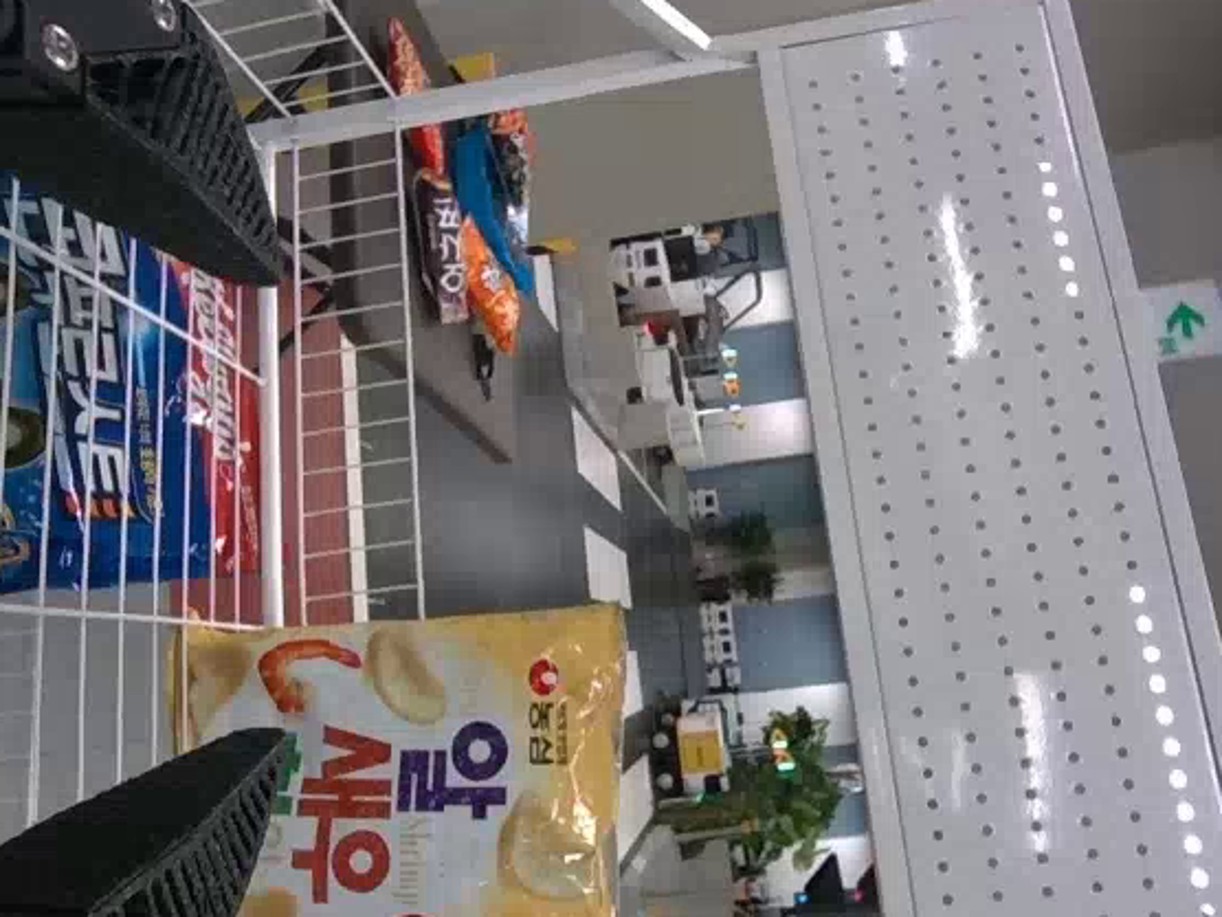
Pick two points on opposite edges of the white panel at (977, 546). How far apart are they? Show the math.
True size ≈ 19.2 cm
Opposite edges: (835, 578), (1187, 500)
Apparent size = √((1187 − 835)² + (578 − 500)²) = 361 px
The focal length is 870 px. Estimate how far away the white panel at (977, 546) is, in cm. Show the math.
Distance from the camera = focal length × true size / apparent size = 870 × 19.2 / 361 = 46.3 cm
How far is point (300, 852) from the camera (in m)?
0.41
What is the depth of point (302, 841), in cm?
40.8
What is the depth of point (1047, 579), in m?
0.47
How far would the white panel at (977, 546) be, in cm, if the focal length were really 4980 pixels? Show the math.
Distance from the camera = focal length × true size / apparent size = 4980 × 19.2 / 361 = 264.9 cm
